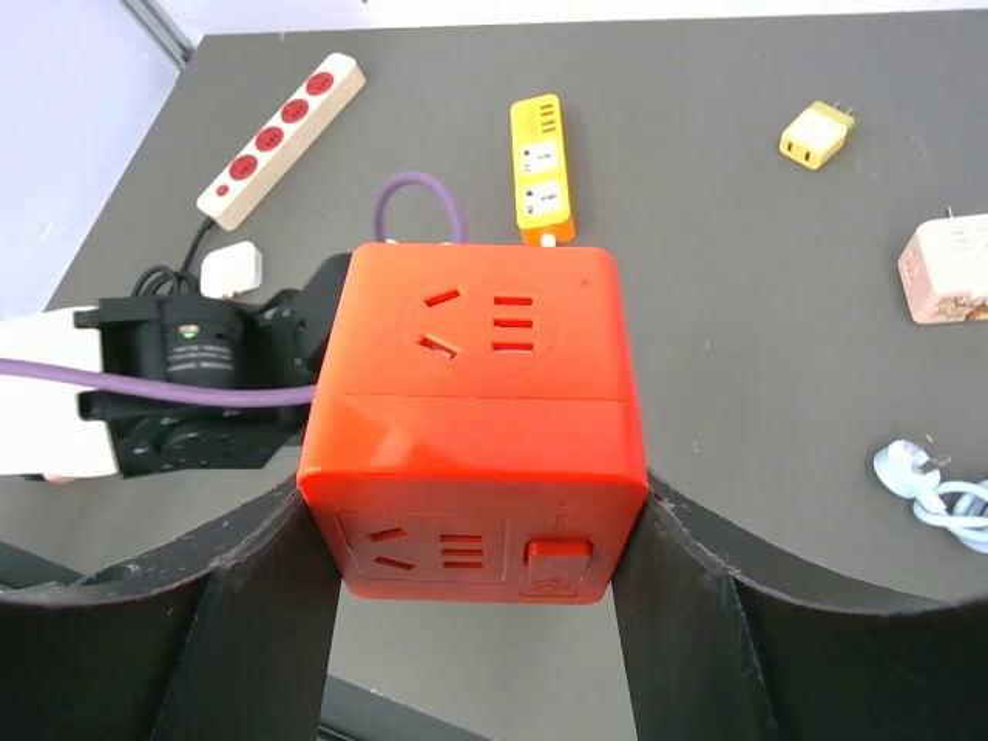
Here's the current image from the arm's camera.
[request] Which of the orange power strip or the plug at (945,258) would a right-to-left scan of the image pass over second?
[reply] The orange power strip
[request] Starting a slow downward pan at the top of the picture, which would a viewer see before the other: the plug or the orange power strip?
[reply] The plug
[request] If the image is covered over from the bottom upward, is the yellow adapter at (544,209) hidden before the orange power strip?
[reply] No
[request] Switching sharp focus from the orange power strip to the yellow adapter, should the focus distance move nearer or farther?
[reply] Farther
[request] If a pan meant to centre the plug went the right way but far too far, which edge of the view would the plug drift toward, right or left?
[reply] Left
[request] Suppose a leash fixed at the camera lets a toy go as far as the plug at most. Could the toy get to the orange power strip?
[reply] Yes
